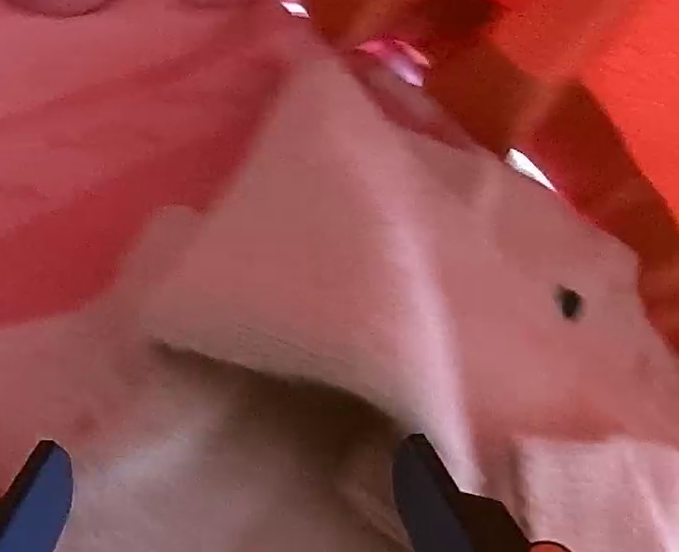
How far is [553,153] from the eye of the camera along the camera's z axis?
345 mm

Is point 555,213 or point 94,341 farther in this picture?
point 555,213

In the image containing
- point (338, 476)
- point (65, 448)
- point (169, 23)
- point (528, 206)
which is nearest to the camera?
point (65, 448)

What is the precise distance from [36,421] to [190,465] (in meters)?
0.040

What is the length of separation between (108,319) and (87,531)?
0.065m

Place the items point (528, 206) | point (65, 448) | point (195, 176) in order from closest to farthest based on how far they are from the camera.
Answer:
point (65, 448)
point (195, 176)
point (528, 206)

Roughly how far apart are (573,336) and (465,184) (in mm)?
95

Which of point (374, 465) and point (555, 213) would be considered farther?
point (555, 213)

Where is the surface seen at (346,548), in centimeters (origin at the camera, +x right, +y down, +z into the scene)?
(0.4, 7.2, 14.3)

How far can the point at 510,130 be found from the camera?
31.6 centimetres

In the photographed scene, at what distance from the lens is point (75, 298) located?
5.85 inches

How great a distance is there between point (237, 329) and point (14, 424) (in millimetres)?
60

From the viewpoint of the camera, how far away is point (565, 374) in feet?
0.859

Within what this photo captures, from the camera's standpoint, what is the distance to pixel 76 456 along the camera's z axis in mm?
124

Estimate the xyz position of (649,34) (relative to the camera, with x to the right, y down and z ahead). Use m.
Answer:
(0.165, -0.122, 0.251)

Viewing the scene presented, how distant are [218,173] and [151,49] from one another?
7.2 cm

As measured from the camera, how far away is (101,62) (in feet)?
0.677

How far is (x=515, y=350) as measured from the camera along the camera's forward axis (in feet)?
0.793

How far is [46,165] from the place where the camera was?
16.7 cm

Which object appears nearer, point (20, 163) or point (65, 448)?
point (65, 448)

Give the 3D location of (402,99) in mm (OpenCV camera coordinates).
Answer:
(38, -99, 318)

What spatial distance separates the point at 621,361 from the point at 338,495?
22.7 centimetres

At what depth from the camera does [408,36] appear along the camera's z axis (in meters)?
0.317
